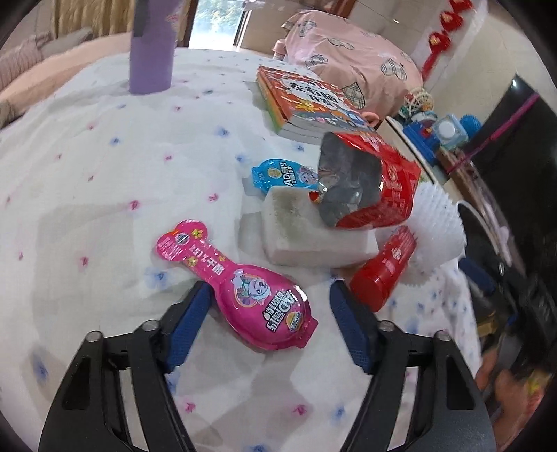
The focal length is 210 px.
Compared with pixel (x=199, y=99), is the white sponge block at (x=306, y=229) closer to the camera? Yes or no?
Answer:
yes
What's the camera's distance to the pink snack pouch at (x=240, y=285) in cm?
Answer:
10.9 centimetres
Please tell me whether the red tube at (x=383, y=268) or the open red foil bag at (x=366, y=181) is farther from the camera.
Answer:
the red tube
From the camera's viewpoint, is the blue pouch at (x=279, y=172) closer in than pixel (x=240, y=45)? Yes or no?
Answer:
yes
Checking: how far is the pink snack pouch at (x=240, y=285) from the blue pouch at (x=279, y=172) in cm?
Answer:
9.7 centimetres
Pixel (x=421, y=346) and pixel (x=128, y=281): which of them is farther from the lens?
Answer:
pixel (x=128, y=281)
the depth at pixel (x=390, y=240) in cm?
Answer:
15.8 centimetres
i need the depth for pixel (x=414, y=244)
Give it in cm.
Answer:
15.7 centimetres
